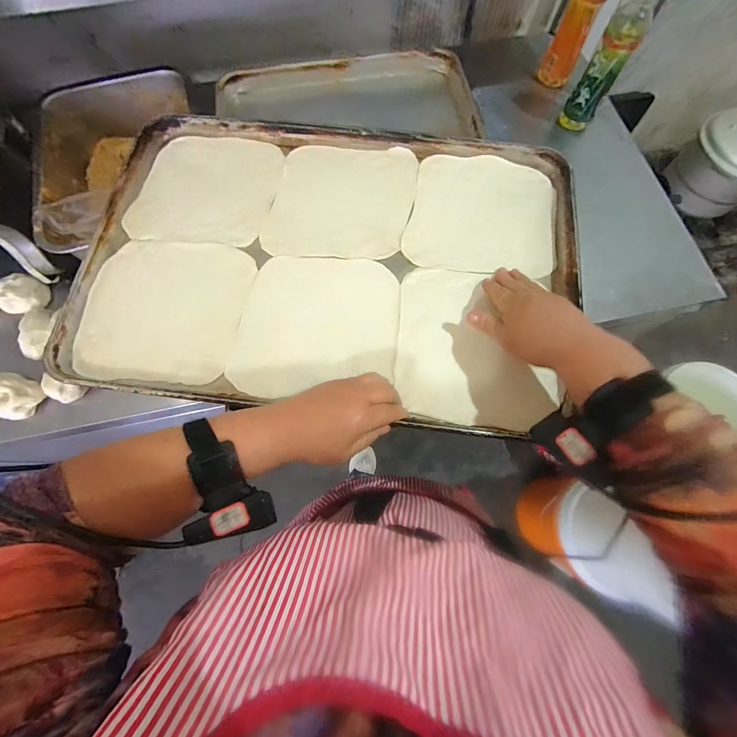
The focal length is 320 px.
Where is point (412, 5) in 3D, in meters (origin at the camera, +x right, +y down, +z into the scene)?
(0.103, -0.846, 0.758)

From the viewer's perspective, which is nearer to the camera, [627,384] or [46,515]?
[46,515]

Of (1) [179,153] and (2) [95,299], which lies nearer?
(2) [95,299]

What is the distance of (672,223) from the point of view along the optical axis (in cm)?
61.7

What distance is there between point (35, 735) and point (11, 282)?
29.01 inches

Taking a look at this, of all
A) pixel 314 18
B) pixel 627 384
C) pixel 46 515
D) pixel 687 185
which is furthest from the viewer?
pixel 687 185

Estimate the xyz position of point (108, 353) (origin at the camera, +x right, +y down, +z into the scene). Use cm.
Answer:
(-31.4, -1.8, 39.1)

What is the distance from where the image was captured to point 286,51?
0.788 meters

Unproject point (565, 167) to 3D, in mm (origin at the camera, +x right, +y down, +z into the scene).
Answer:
(271, -276, 447)

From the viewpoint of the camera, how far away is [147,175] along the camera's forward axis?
461mm

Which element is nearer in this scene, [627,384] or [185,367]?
[627,384]

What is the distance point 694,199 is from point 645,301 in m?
0.897

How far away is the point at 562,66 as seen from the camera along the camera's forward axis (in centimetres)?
72.9

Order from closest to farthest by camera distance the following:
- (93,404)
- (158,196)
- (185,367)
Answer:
(185,367) → (158,196) → (93,404)

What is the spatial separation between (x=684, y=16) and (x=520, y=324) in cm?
130.0

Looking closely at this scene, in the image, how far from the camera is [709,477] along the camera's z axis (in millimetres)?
218

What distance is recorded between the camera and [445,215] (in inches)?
17.46

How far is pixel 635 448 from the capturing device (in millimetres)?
248

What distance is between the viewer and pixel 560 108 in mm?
748

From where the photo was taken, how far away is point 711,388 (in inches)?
39.13

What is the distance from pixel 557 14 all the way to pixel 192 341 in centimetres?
116.1

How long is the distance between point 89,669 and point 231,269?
38.3 cm

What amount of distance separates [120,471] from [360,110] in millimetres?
655
